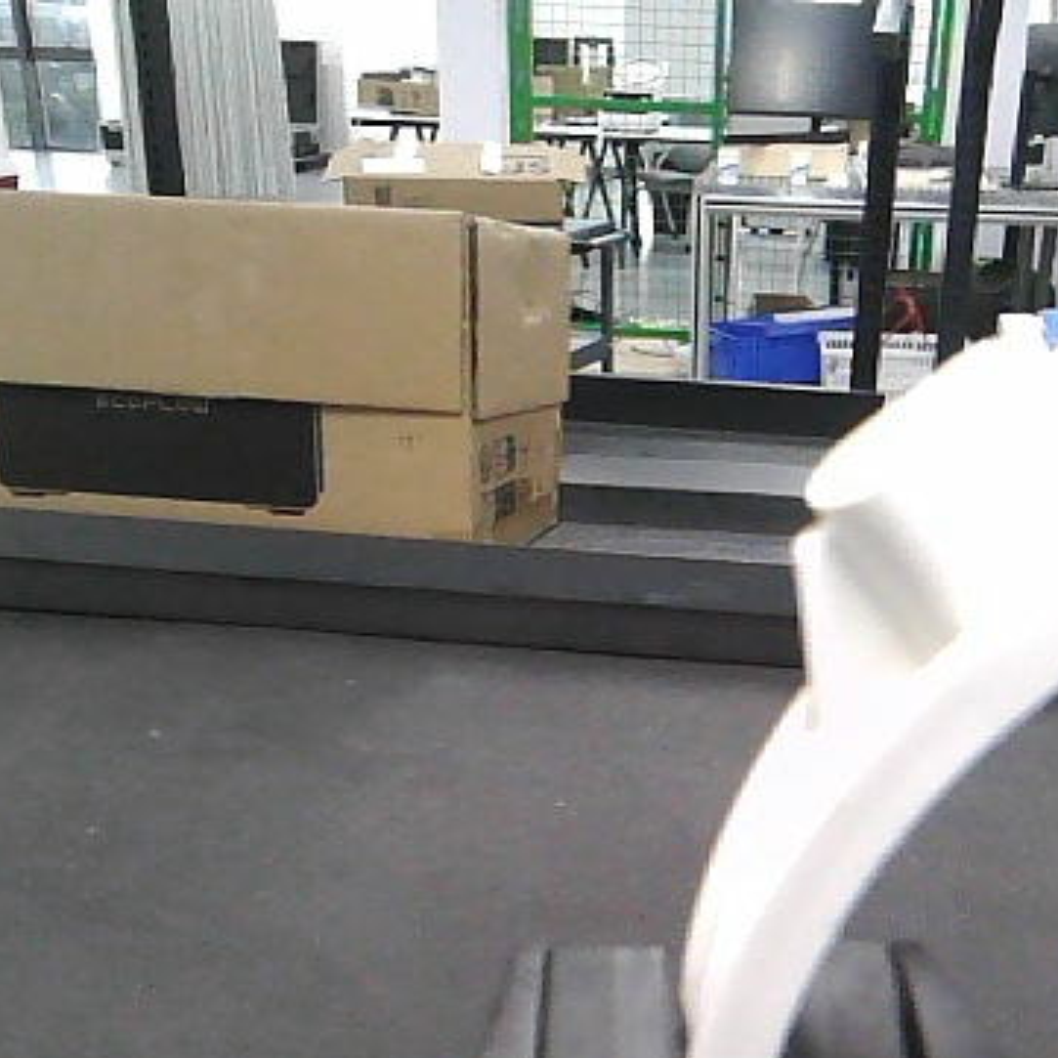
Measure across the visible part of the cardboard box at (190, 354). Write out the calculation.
Real span ≈ 22.3 cm
Edge pixels: (181, 516), (200, 203)
Apparent span = √((200 − 181)² + (516 − 203)²) = 314 px
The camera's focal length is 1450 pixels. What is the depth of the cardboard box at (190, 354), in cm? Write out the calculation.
Distance = focal length × real span ÷ apparent span = 1450 × 22.3 ÷ 314 = 103.0 cm
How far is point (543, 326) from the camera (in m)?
1.133
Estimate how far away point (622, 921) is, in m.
0.712
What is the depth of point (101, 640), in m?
1.041
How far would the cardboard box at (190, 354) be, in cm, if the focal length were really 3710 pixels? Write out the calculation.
Distance = focal length × real span ÷ apparent span = 3710 × 22.3 ÷ 314 = 263.5 cm
